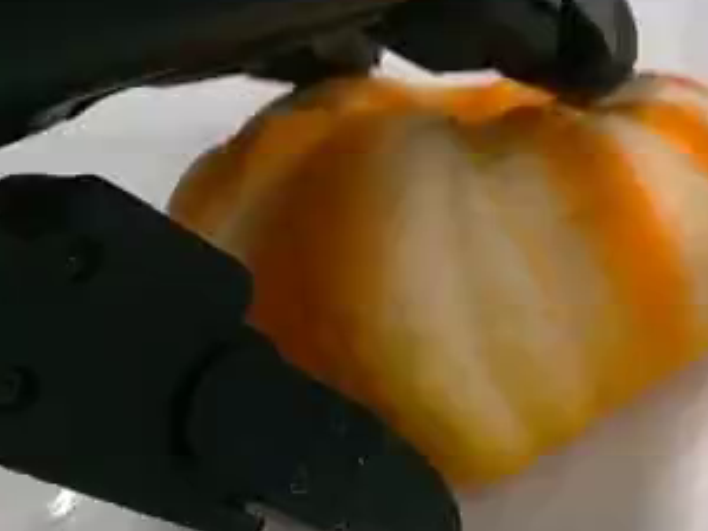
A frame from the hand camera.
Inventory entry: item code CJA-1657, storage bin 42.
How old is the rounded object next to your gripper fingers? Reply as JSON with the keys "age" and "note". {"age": null, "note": "The object's age can't be told from the photo."}
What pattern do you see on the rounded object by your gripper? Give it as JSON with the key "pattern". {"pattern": "alternating orange and pale cream stripes"}
i need the depth for pixel x=510, y=114 0.146 metres
If you measured from the camera, would pixel x=442, y=168 or pixel x=102, y=152 be closer? pixel x=442, y=168
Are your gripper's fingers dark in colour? Yes, your gripper's fingers are black.
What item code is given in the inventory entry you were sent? The item code is CJA-1657.
Depth of the spot at pixel x=480, y=256 from the viewer? 0.134 metres
